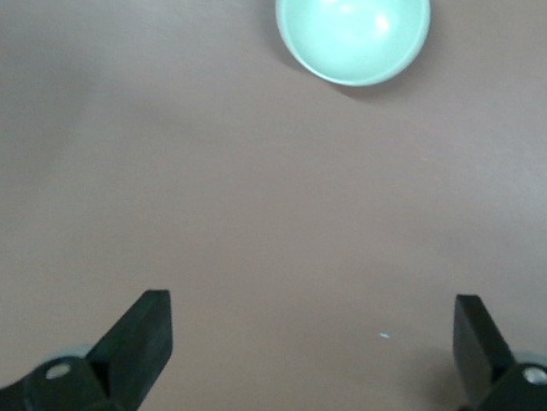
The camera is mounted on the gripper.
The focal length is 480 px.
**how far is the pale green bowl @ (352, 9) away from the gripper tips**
14.6 inches

